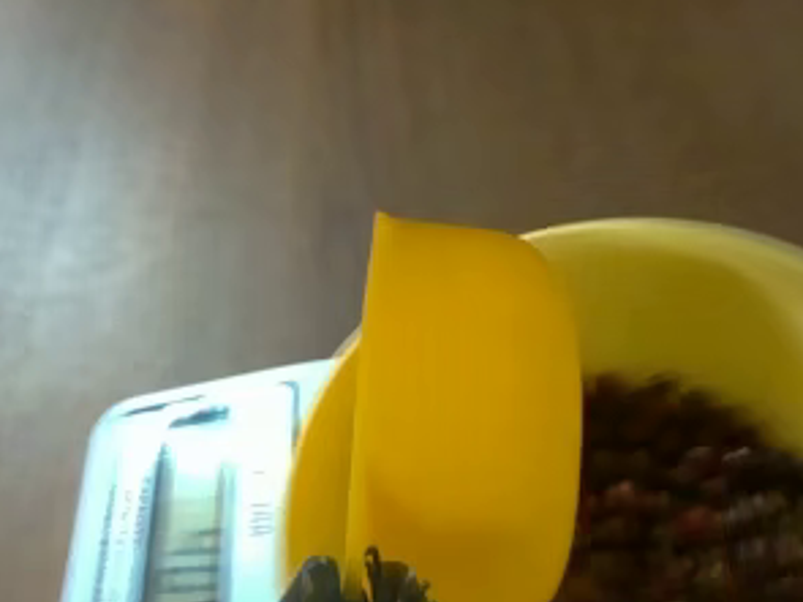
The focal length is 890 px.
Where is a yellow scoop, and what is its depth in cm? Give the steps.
Pixel: (447, 488)
Edges: (355, 395), (575, 468)
Apparent size = √((575 - 355)² + (468 - 395)²) = 232 px
Physical size ≈ 3.1 cm
Depth = focal length · physical size / apparent size = 890 · 3.1 / 232 = 11.9 cm
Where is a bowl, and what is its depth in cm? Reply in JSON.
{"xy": [709, 306], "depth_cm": 18.0}
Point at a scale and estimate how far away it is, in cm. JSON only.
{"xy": [175, 581], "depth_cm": 22.1}
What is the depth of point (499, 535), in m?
0.11
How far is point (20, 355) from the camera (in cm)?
30.2
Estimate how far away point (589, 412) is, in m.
0.20
